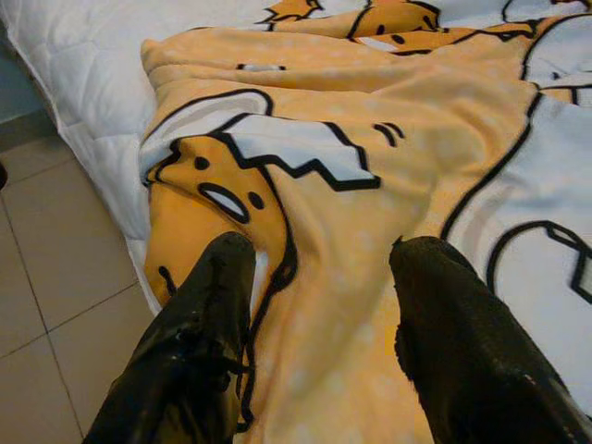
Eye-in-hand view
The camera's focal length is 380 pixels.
depth to the spot at pixel x=517, y=328: 6.4 cm.
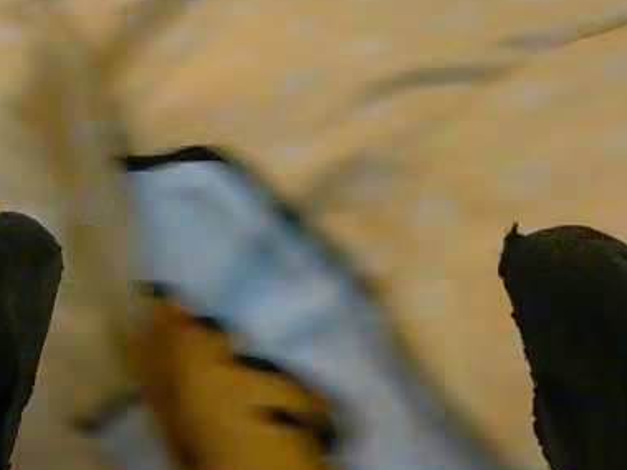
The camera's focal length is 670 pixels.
depth to the spot at pixel x=369, y=85: 20.8 cm.
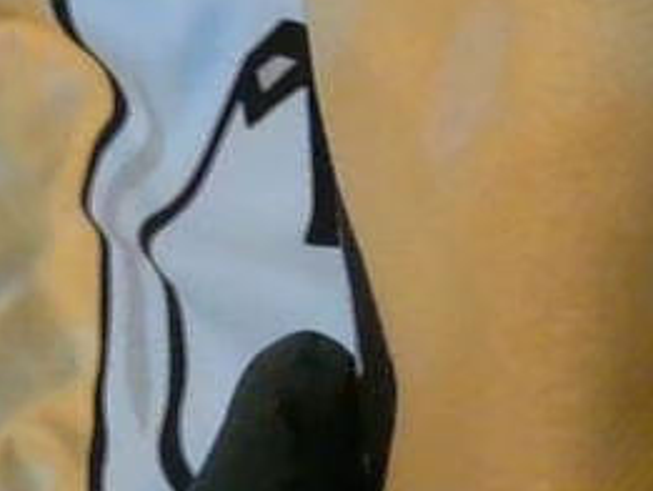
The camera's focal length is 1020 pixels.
depth to the spot at pixel x=574, y=294: 5.8 cm.
